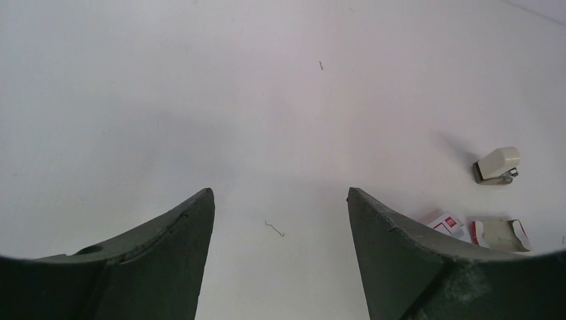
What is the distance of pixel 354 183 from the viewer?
30.7 cm

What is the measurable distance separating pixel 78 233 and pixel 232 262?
0.388ft

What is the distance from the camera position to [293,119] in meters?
0.313

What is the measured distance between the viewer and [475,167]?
14.38 inches

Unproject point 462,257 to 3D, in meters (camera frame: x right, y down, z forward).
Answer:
(0.038, 0.020, 0.061)

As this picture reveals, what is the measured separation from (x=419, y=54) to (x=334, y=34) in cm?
14.2

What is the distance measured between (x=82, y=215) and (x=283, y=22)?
302 mm

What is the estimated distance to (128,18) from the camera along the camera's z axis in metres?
0.295

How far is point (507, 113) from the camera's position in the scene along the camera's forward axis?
17.52 inches

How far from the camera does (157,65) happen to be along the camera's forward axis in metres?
0.285

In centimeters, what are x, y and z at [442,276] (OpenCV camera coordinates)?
(3.4, 2.5, 6.2)

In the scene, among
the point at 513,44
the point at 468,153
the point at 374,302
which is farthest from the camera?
the point at 513,44

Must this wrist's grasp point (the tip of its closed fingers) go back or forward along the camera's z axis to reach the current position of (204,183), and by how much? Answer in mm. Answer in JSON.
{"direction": "forward", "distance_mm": 108}

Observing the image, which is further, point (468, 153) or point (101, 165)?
point (468, 153)

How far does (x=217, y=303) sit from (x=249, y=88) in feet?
0.687

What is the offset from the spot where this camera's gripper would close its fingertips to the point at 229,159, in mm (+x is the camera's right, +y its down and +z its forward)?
(-51, -20, 124)

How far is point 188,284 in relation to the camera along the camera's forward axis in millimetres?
108

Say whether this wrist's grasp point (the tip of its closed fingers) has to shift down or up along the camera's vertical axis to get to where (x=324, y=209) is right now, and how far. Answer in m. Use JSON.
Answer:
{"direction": "down", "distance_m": 0.029}

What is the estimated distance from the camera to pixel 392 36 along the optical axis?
1.392 feet

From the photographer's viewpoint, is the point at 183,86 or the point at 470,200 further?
the point at 470,200

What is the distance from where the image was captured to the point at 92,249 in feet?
0.250

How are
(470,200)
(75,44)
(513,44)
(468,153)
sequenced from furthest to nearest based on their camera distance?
(513,44) > (468,153) > (470,200) > (75,44)

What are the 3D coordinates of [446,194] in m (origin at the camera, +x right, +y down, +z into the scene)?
(0.193, 0.038, 0.343)

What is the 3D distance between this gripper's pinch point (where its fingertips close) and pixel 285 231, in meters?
0.124

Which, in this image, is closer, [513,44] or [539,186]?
[539,186]

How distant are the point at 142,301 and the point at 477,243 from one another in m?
0.361

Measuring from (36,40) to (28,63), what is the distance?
26 mm
